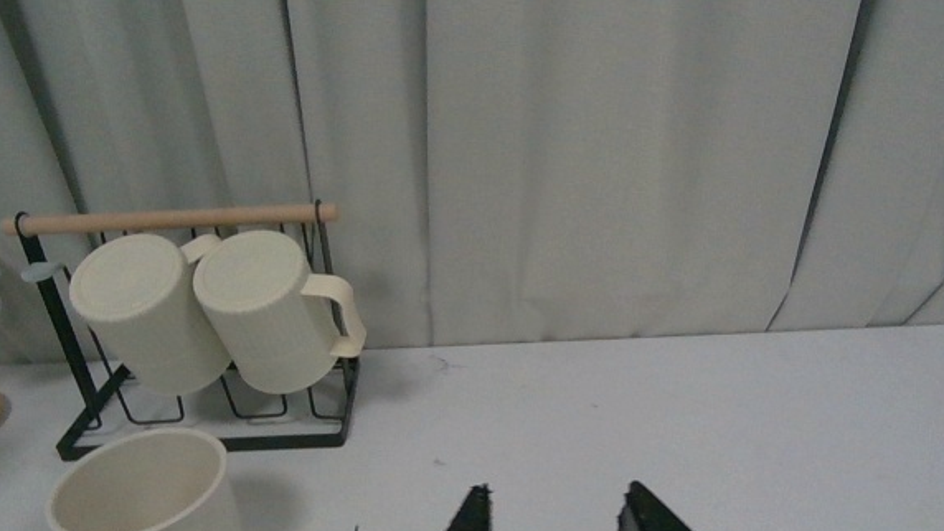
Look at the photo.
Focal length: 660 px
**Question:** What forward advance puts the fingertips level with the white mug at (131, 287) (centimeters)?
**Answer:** 31.4cm

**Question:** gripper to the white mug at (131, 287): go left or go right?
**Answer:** left

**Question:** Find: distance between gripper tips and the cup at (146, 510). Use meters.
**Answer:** 0.392m

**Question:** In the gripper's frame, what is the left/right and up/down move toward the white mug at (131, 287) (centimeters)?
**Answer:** left by 23.4cm / down by 11.0cm

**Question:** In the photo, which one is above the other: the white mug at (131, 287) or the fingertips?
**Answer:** the white mug at (131, 287)

